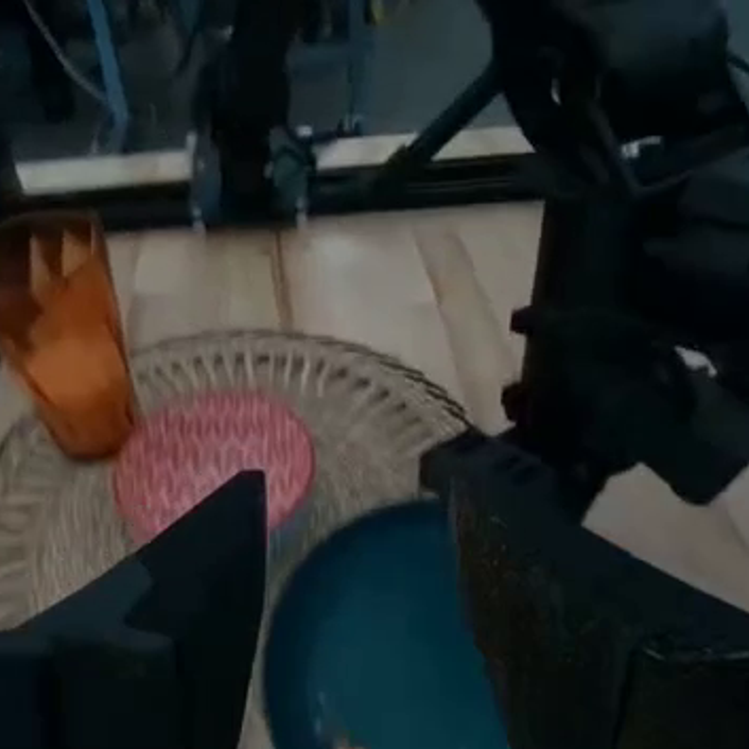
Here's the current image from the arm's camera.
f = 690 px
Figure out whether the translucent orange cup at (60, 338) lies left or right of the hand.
left

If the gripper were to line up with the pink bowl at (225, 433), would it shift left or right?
left

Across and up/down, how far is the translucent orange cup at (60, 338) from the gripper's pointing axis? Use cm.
16 cm left, 6 cm down

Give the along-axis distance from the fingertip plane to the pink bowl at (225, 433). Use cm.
30 cm

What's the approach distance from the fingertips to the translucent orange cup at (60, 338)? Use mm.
303 mm

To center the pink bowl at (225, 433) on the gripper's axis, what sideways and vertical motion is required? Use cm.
6 cm left, 12 cm down

